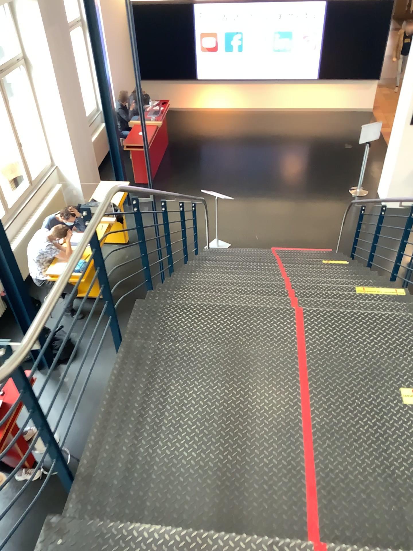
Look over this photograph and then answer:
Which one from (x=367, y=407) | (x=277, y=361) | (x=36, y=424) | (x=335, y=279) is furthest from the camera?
(x=335, y=279)

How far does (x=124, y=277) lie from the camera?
123 inches

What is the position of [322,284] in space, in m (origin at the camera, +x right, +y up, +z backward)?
(1.02, -0.13, -3.98)

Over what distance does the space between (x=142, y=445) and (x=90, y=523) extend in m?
0.47

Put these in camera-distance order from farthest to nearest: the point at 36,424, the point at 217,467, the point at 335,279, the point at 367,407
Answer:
the point at 335,279, the point at 367,407, the point at 217,467, the point at 36,424

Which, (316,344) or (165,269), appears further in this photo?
(165,269)

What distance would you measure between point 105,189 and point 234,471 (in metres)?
1.60

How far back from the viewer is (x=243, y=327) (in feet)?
9.73

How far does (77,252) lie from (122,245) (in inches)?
36.7

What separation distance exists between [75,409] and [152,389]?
0.44 meters

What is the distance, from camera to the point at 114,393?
258 cm

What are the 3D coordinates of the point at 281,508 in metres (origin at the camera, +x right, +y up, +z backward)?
(0.35, -1.08, -2.07)

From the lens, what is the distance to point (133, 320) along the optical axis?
3.11 m

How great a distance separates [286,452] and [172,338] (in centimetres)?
101

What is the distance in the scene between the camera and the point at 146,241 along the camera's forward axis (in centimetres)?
369

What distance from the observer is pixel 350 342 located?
9.30 ft

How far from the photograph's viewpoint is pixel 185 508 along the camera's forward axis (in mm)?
2047

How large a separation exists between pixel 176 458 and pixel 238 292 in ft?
4.75

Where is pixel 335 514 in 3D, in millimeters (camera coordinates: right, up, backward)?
(583, -1097, -2043)

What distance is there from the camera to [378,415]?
242cm

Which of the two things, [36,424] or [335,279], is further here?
[335,279]

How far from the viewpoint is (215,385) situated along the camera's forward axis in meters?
2.62
